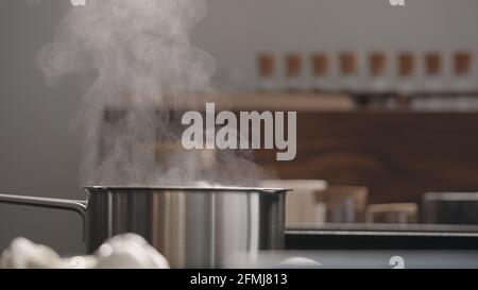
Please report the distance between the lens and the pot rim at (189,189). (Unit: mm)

The depth is 1167 mm.

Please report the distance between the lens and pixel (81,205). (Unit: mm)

The depth is 1196 mm.

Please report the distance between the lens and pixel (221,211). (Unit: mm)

The depth is 1169 mm.

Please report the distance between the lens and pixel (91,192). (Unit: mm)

The depth is 1190 mm.

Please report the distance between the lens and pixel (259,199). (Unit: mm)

The depth is 1185 mm.

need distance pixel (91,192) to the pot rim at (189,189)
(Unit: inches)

Close to 3.5 in.

